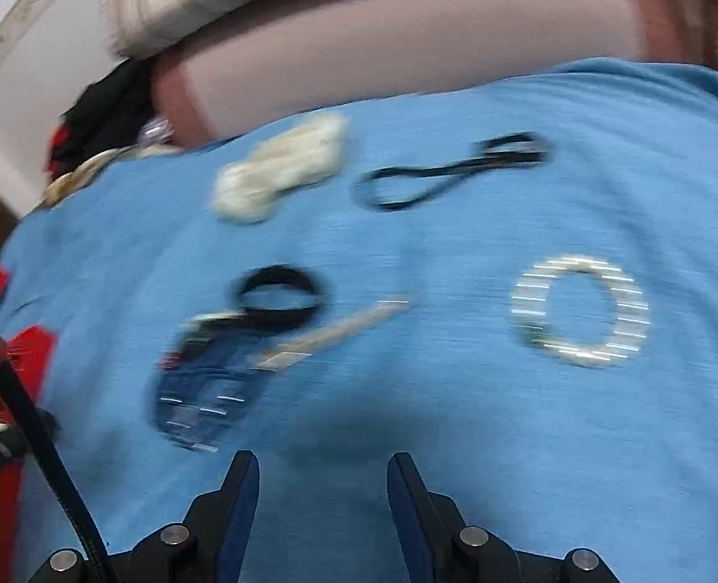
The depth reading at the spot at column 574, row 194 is 8.8 inches.
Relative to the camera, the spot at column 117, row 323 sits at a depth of 10.9 inches.
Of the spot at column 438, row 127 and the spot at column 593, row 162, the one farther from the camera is the spot at column 438, row 127.
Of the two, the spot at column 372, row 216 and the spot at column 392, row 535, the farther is the spot at column 372, row 216.
